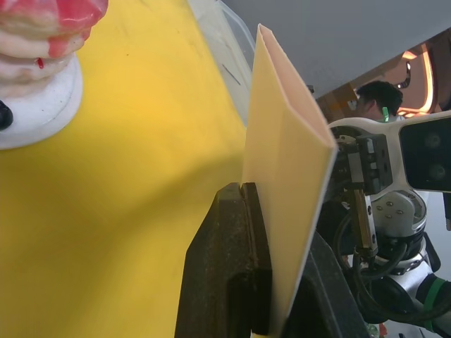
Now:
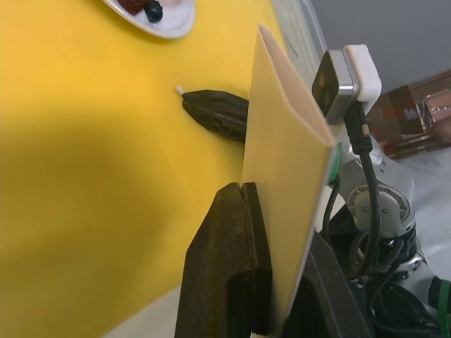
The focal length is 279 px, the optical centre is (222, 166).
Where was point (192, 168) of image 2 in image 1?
[98, 316]
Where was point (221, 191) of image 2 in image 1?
on the gripper
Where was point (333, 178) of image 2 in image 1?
hidden
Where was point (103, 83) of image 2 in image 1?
out of view
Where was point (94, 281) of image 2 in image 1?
out of view
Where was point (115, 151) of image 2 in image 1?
out of view
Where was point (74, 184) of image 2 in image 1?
out of view
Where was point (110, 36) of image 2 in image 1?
out of view
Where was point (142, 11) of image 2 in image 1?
out of view
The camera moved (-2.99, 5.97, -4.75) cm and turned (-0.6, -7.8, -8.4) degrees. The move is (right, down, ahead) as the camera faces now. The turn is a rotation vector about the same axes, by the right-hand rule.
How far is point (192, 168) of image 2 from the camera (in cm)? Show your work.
In image 1: (98, 316)
Lens distortion: small
Corrected for the turn = (98, 316) rotated by (0.6, 7.8, 8.4) degrees = (123, 289)
Disparity in y = 289 − 168 = 121 px
Pixels from centre = 289 − 166 = 123 px
Depth = (focal length × move down − pixels from centre × move ahead) ÷ disparity = (279 × 5.97 − 123 × (-4.75)) ÷ 121 = (1665.63 − (-584.25)) ÷ 121 = 2249.88 ÷ 121 = 18.6 cm
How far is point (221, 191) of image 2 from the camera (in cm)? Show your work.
In image 1: it moves with the camera, so can't triangulate
Depth ≈ 8.1 cm
